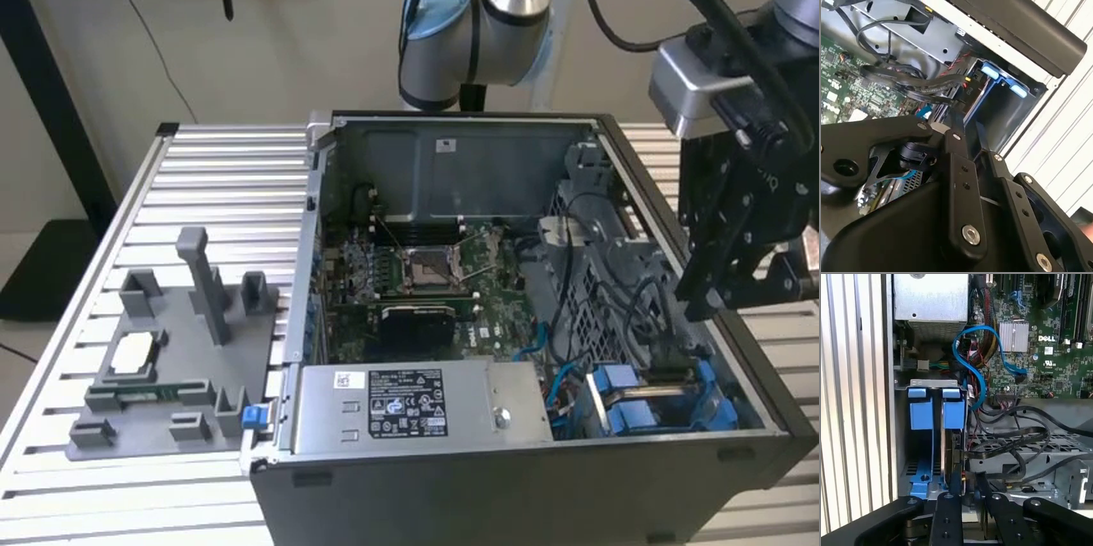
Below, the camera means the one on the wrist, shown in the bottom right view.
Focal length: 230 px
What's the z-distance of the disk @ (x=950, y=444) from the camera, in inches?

8.9 inches

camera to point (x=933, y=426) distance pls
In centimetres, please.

22.4 centimetres

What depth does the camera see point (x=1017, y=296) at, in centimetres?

32.1 centimetres

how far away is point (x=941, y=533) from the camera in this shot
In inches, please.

3.1 inches

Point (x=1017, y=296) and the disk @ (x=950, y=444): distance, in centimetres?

23.7 centimetres

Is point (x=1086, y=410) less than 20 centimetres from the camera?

No

